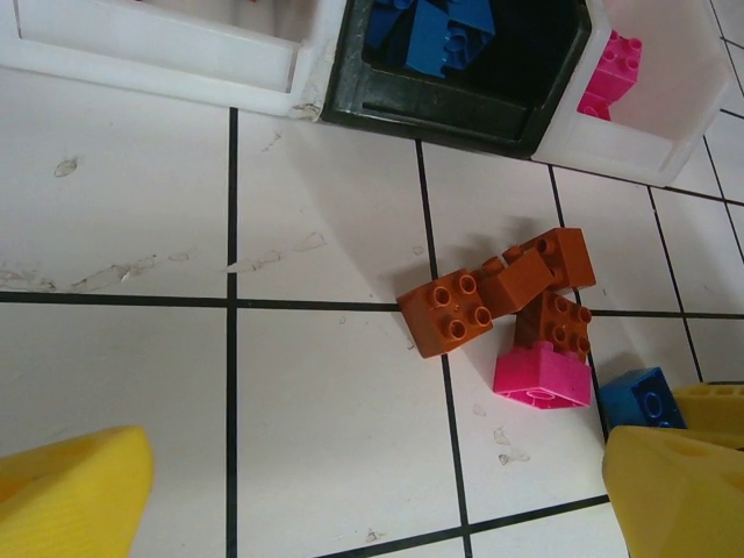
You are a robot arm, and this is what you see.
To be in line with the blue lego seen at (x=636, y=400), the fingertips should slide 14.0cm right.
The forward offset of the magenta-pink lego seen at (x=543, y=378) from the gripper's fingertips along the gripper's axis is 9.6cm.
Measured against the claw, the magenta-pink lego seen at (x=543, y=378) lies right.
The sideways correction needed to align the end effector with the orange-brown brick seen at (x=445, y=314) is 3.2cm right.
Looking through the camera, the blue lego seen at (x=636, y=400) is about 24.4cm away.
Ignoring sideways offset, the orange-brown brick seen at (x=445, y=314) is ahead of the fingertips along the gripper's pointing direction by 10.9cm.
